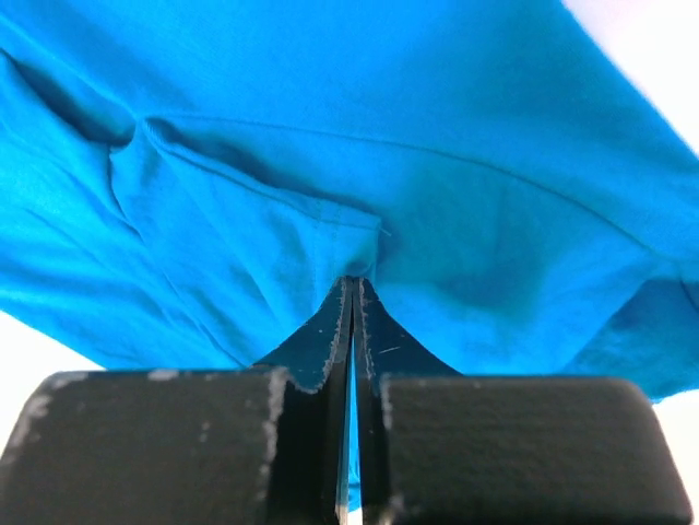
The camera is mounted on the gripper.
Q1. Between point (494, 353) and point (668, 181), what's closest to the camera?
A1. That's point (668, 181).

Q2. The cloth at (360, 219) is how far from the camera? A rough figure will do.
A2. Approximately 146 mm.

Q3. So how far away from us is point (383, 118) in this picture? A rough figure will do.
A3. Maybe 130 mm.

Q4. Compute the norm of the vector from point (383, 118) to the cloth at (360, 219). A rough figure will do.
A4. Estimated: 34 mm.

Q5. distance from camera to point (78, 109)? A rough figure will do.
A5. That's 145 mm.

